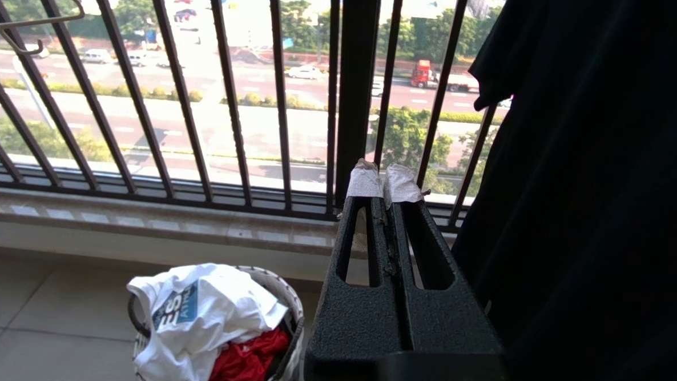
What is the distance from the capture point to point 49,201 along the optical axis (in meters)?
1.25

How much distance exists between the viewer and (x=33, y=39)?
916 millimetres

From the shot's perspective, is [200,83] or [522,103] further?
[200,83]

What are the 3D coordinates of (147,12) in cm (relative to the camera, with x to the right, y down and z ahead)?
(-42.3, -39.6, 83.9)

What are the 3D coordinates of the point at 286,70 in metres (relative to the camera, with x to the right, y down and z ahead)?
(-0.125, -0.290, 0.904)

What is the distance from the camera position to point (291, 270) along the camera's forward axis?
125.9 centimetres

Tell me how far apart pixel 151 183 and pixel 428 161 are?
0.88 meters

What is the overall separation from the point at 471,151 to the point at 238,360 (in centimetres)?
75.8

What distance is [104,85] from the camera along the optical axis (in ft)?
3.23

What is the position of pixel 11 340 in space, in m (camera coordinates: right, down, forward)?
(-1.009, 0.463, 1.193)

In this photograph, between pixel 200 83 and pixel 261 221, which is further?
pixel 261 221

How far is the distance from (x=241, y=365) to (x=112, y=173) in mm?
798

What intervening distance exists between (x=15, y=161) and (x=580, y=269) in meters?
1.56

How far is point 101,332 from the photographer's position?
121.3 centimetres

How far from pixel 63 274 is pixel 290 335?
0.96m

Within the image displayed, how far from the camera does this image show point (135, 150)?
1.14 m

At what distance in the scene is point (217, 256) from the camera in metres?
1.25

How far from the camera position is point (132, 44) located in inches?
35.32

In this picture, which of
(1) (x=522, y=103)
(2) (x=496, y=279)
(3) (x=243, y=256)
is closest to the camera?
(1) (x=522, y=103)

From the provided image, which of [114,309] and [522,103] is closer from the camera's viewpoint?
[522,103]

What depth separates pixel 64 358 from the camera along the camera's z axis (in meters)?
1.16

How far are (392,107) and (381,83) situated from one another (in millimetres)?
71

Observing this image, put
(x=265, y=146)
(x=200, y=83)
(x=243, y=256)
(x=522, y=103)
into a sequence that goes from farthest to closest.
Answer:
(x=243, y=256) → (x=265, y=146) → (x=200, y=83) → (x=522, y=103)
